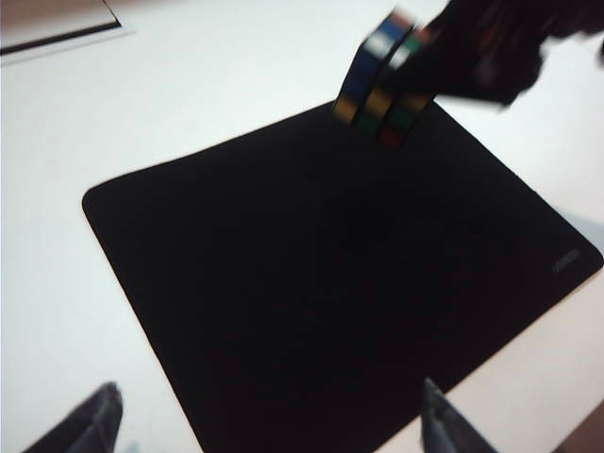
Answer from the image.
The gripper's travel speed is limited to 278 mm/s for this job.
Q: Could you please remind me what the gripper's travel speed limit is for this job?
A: The gripper's travel speed limit is 278 mm/s.
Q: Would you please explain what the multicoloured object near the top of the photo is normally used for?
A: It is a puzzle that people twist and turn to match up the colours on each side.
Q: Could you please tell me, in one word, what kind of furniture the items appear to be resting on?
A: Table.
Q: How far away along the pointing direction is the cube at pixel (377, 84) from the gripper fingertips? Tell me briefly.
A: Close to 222 mm.
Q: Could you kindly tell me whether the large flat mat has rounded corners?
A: Yes, it does.
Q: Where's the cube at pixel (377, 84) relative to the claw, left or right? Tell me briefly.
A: I'm going with right.
